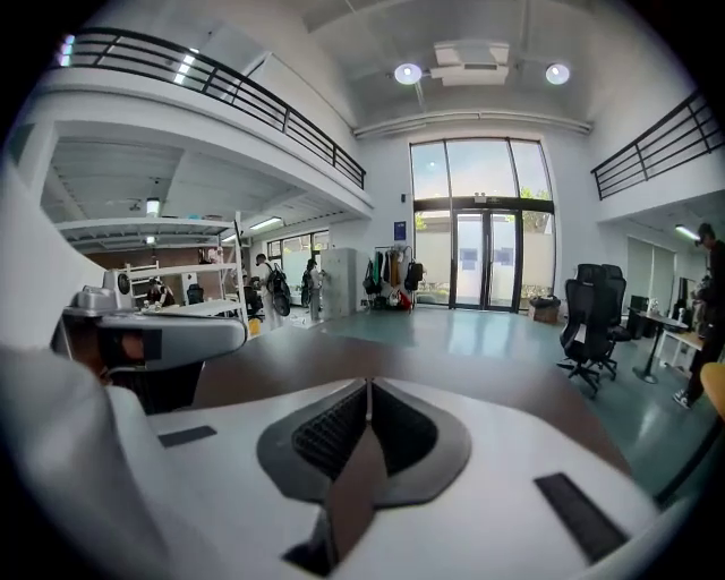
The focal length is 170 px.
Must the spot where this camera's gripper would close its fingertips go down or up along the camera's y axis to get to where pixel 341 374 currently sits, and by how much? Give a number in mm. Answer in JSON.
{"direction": "down", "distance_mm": 189}

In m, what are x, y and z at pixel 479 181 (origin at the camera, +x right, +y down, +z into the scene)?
(2.752, -2.731, 3.277)

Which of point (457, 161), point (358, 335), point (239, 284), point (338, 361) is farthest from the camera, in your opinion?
point (457, 161)

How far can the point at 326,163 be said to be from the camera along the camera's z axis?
2445mm

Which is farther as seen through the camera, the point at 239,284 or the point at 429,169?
the point at 429,169

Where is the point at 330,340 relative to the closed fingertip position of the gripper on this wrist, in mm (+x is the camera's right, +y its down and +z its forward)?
(-151, 150, 611)

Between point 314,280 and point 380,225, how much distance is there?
7.134 feet

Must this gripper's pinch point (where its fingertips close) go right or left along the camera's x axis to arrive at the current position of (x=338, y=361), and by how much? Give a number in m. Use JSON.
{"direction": "left", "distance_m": 0.090}

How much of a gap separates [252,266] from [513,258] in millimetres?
9161

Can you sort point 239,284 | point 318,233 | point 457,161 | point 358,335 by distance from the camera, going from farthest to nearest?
point 318,233, point 457,161, point 358,335, point 239,284

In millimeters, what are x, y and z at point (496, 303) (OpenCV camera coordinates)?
(3204, 228, 3624)

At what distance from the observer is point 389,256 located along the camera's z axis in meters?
3.902

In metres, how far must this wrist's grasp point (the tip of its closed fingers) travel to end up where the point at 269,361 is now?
0.566

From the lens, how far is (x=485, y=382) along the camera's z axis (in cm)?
39.7

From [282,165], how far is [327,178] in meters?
0.960

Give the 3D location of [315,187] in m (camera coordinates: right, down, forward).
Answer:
(-0.818, -1.699, 2.413)

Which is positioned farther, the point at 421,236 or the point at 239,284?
the point at 421,236

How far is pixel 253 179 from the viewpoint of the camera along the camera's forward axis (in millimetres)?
2270

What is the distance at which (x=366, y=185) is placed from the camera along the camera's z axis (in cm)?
417.4

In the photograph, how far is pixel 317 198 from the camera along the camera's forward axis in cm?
344.5

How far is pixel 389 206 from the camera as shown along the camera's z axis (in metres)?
4.048

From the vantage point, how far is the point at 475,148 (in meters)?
3.126

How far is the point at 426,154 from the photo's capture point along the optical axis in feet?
11.960

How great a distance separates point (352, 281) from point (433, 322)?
231.4cm

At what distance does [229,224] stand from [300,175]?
4.198ft

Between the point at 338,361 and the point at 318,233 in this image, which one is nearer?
the point at 338,361

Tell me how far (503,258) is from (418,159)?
131.72 inches
